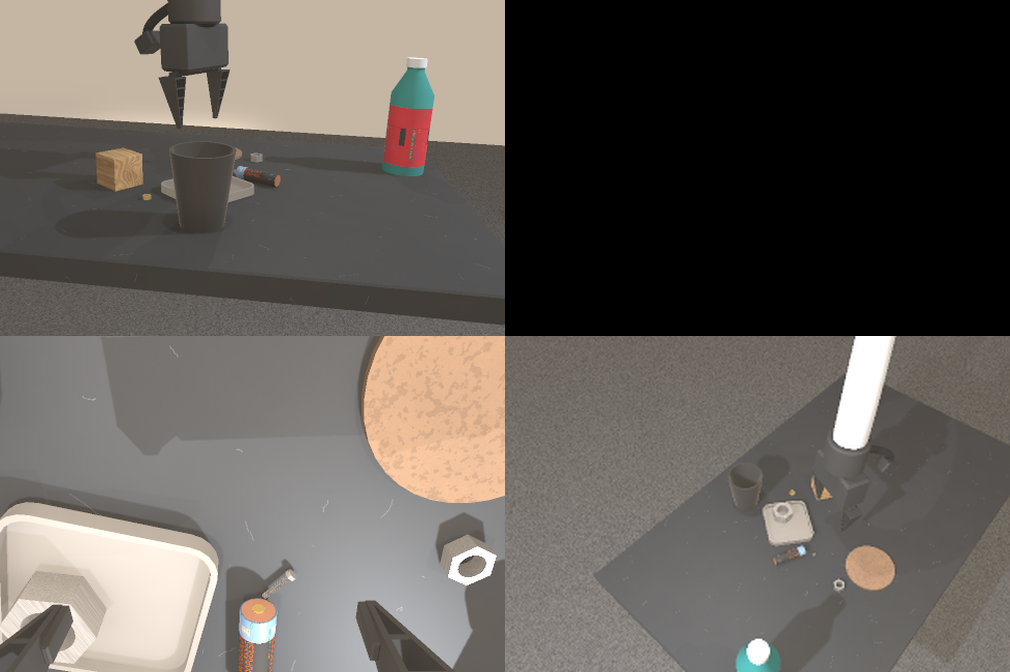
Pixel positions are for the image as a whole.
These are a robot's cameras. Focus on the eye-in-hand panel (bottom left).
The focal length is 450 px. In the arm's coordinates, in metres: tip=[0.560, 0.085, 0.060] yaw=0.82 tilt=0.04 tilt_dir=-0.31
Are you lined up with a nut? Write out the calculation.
Nut: pixel (57, 593)
Spot straight below the gripper: (219, 489)
Offset right in the picture ≈ -0.074 m
Offset up in the picture ≈ -0.042 m
Picture right, in the arm's axes = (cos(yaw), sin(yaw)) = (cos(0.82), sin(0.82)) = (0.682, 0.731)
Picture up, in the arm's axes = (-sin(yaw), cos(yaw)) = (-0.731, 0.682)
Move = offset right × picture right + offset up × picture up = -0.074 × (0.682, 0.731) + (-0.042) × (-0.731, 0.682) = (-0.020, -0.083) m
Target = tip + move = (0.560, 0.085) + (-0.020, -0.083) = (0.540, 0.002) m
Length of the move = √((-0.020)² + (-0.083)²) = 0.085 m
Lined up (within 0.02 m)? 0.085 ≥ 0.02, so no
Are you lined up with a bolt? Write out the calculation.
Bolt: pixel (275, 587)
Spot straight below the gripper: (219, 489)
Offset right in the picture ≈ 0.026 m
Offset up in the picture ≈ -0.053 m
Picture right, in the arm's axes = (cos(yaw), sin(yaw)) = (cos(0.82), sin(0.82)) = (0.682, 0.731)
Picture up, in the arm's axes = (-sin(yaw), cos(yaw)) = (-0.731, 0.682)
Move = offset right × picture right + offset up × picture up = 0.026 × (0.682, 0.731) + (-0.053) × (-0.731, 0.682) = (0.056, -0.017) m
Target = tip + move = (0.560, 0.085) + (0.056, -0.017) = (0.616, 0.068) m
Length of the move = √(0.056² + (-0.017)²) = 0.059 m
Lined up (within 0.02 m)? 0.059 ≥ 0.02, so no
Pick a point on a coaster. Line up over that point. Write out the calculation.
Coaster: pixel (469, 390)
Spot straight below the gripper: (219, 489)
Offset right in the picture ≈ 0.095 m
Offset up in the picture ≈ 0.041 m
Picture right, in the arm's axes = (cos(yaw), sin(yaw)) = (cos(0.82), sin(0.82)) = (0.682, 0.731)
Picture up, in the arm's axes = (-sin(yaw), cos(yaw)) = (-0.731, 0.682)
Move = offset right × picture right + offset up × picture up = 0.095 × (0.682, 0.731) + 0.041 × (-0.731, 0.682) = (0.035, 0.097) m
Target = tip + move = (0.560, 0.085) + (0.035, 0.097) = (0.595, 0.182) m
Length of the move = √(0.035² + 0.097²) = 0.103 m
Lined up to begin with (within 0.02 m)? 0.103 ≥ 0.02, so no
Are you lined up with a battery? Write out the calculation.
Battery: pixel (255, 653)
Spot straight below the gripper: (219, 489)
Offset right in the picture ≈ 0.015 m
Offset up in the picture ≈ -0.082 m
Picture right, in the arm's axes = (cos(yaw), sin(yaw)) = (cos(0.82), sin(0.82)) = (0.682, 0.731)
Picture up, in the arm's axes = (-sin(yaw), cos(yaw)) = (-0.731, 0.682)
Move = offset right × picture right + offset up × picture up = 0.015 × (0.682, 0.731) + (-0.082) × (-0.731, 0.682) = (0.070, -0.045) m
Target = tip + move = (0.560, 0.085) + (0.070, -0.045) = (0.630, 0.040) m
Length of the move = √(0.070² + (-0.045)²) = 0.083 m
Lined up (within 0.02 m)? 0.083 ≥ 0.02, so no
